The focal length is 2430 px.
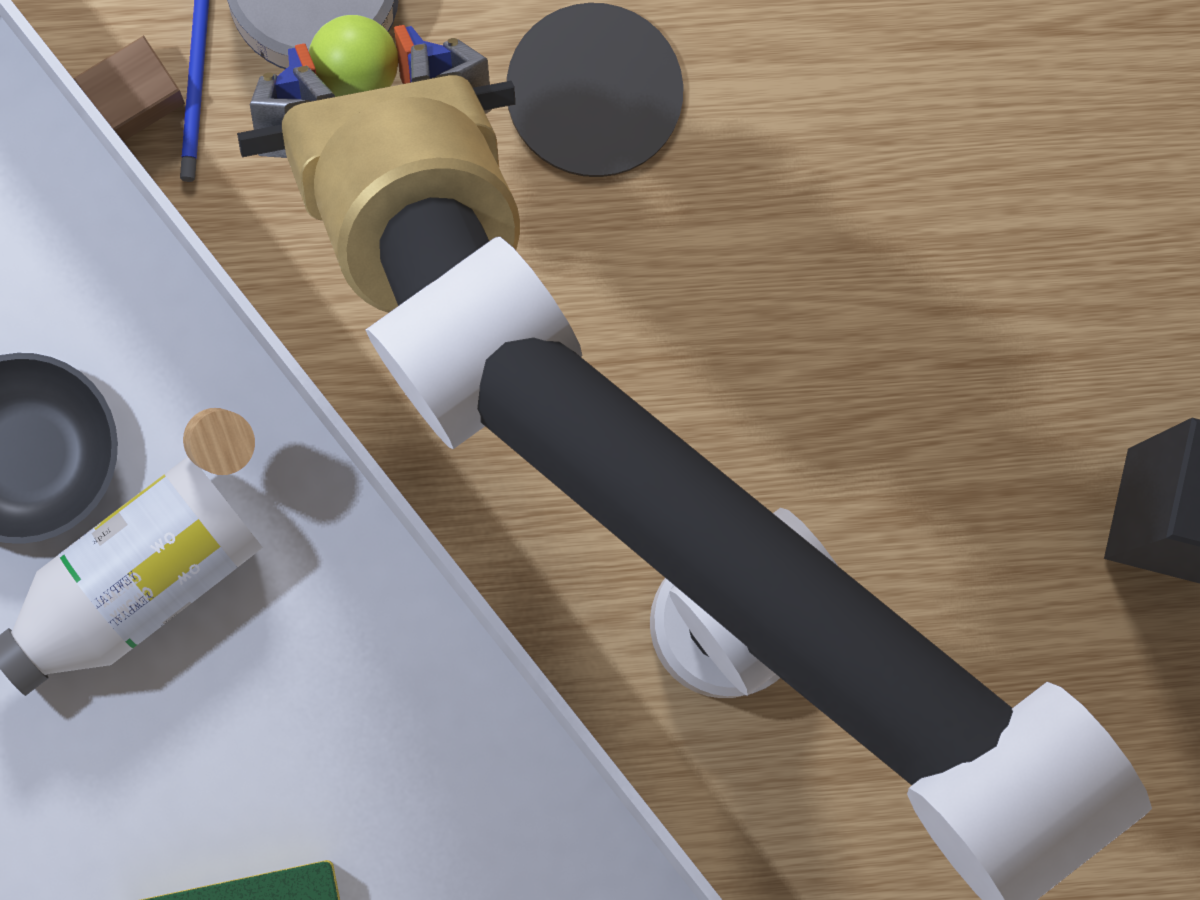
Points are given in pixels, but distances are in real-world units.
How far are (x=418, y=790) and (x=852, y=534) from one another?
246 millimetres

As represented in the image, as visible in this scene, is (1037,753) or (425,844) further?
(425,844)

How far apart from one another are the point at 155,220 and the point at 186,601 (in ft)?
0.637

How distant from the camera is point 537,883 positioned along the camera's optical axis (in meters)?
1.163

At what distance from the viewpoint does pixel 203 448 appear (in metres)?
1.108

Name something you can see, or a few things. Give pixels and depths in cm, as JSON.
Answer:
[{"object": "block", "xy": [131, 88], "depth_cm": 117.9}, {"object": "cylinder", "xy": [219, 441], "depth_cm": 111.0}]

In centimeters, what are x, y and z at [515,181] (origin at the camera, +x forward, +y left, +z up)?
(121.2, 4.2, 13.4)

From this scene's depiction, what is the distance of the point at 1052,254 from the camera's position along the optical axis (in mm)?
1224

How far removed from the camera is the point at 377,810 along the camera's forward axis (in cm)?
116.3

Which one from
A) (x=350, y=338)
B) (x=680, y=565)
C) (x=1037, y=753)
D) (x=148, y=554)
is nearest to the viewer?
(x=1037, y=753)

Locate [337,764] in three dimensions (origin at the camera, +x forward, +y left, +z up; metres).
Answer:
(1.165, 0.126, -0.151)

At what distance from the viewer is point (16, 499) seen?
1.168 meters

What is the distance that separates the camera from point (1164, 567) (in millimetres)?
1182

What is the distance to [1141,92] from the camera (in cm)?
123.9

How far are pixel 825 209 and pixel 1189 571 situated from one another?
0.828ft

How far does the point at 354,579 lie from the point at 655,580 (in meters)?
0.146

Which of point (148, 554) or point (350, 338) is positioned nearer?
point (148, 554)

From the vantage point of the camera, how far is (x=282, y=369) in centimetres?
116.9
